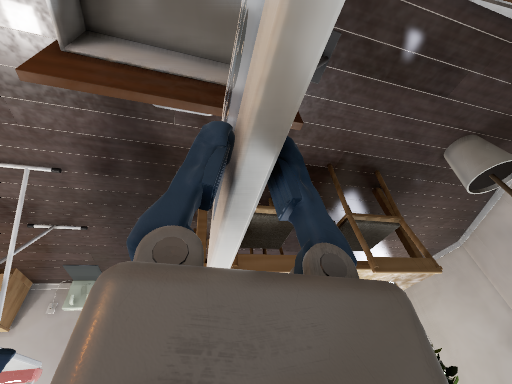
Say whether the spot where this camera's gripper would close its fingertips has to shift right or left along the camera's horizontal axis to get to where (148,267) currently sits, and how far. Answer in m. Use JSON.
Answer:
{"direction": "left", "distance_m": 0.017}

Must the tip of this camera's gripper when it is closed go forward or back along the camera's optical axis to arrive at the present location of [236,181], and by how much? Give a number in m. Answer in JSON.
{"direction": "back", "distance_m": 0.022}

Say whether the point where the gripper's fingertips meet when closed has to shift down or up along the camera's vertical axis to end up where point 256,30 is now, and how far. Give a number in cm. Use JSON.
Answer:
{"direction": "up", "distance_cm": 3.8}

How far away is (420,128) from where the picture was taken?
1.46 metres

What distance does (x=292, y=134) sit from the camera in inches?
54.79

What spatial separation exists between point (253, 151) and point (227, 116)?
0.11 metres

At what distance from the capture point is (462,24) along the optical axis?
104.5cm

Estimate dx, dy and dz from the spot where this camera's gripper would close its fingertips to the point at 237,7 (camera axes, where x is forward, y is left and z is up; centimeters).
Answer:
(34.5, 3.3, 34.5)

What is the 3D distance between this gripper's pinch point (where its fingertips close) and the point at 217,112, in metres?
0.34

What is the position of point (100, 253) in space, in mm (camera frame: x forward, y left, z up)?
(2155, 1438, -569)

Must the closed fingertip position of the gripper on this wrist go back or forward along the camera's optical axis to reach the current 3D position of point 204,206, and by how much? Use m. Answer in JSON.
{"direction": "back", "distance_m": 0.027}

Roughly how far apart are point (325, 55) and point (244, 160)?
262mm

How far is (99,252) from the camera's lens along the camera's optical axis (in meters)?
2.14

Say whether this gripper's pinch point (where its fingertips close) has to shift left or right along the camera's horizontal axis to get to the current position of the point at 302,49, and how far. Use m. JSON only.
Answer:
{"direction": "right", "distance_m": 0.017}

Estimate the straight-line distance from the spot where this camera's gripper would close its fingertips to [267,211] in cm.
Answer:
113.1

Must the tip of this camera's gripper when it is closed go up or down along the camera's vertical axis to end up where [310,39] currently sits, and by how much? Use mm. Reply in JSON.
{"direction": "up", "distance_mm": 17}

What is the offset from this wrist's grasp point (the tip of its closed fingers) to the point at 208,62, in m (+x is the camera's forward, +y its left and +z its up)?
(0.398, 0.102, 0.265)

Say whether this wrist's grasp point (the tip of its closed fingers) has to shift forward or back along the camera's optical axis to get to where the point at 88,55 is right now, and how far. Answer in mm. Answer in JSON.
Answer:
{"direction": "forward", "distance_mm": 291}

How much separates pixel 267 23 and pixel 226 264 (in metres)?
0.13

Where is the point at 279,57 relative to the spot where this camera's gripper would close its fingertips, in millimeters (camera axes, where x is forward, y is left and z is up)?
(-56, -11, 14)
